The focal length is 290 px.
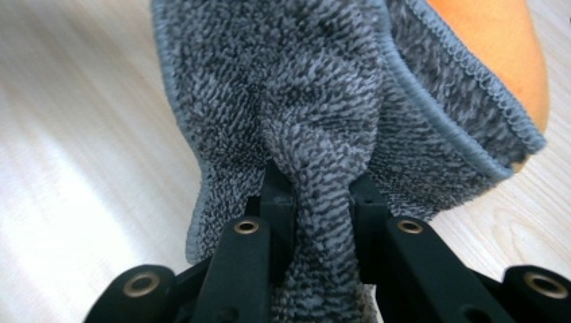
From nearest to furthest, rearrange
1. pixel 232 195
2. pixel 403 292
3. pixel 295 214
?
pixel 403 292, pixel 295 214, pixel 232 195

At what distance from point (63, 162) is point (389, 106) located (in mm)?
174

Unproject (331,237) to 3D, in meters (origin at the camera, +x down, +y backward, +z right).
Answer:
(0.020, -0.076, 0.012)

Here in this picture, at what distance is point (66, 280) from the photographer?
0.143 meters

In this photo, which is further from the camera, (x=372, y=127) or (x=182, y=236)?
(x=182, y=236)

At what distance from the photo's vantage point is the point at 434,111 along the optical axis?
9.0 cm

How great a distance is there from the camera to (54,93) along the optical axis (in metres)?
0.179

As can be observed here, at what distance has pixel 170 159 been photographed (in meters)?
0.175

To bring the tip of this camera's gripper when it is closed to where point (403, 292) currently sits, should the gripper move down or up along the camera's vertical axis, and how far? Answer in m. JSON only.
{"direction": "down", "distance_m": 0.021}

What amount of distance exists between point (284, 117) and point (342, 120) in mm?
16

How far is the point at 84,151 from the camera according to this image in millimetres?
168

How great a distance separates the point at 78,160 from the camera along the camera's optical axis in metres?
0.166

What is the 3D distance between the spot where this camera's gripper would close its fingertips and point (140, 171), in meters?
0.109

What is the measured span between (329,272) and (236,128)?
51 millimetres

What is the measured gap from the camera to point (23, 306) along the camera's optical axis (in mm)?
136

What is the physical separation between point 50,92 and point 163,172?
8.8 centimetres

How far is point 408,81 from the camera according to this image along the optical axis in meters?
0.088

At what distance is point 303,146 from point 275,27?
0.108ft

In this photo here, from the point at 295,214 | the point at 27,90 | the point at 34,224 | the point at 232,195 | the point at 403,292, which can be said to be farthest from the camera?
the point at 27,90

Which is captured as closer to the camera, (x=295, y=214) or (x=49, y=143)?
(x=295, y=214)

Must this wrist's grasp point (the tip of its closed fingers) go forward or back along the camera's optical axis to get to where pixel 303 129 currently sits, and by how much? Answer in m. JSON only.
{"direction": "back", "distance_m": 0.031}

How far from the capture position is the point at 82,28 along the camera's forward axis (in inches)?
7.87

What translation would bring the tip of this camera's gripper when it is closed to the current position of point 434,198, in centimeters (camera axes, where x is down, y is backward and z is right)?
(0.9, -0.7, 5.2)

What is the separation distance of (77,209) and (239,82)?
129 millimetres

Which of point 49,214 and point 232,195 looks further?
point 49,214

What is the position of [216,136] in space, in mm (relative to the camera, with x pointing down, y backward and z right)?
(-8, -94, -22)

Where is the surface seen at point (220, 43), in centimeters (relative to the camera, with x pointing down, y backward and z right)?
(-3.3, -8.3, -1.8)
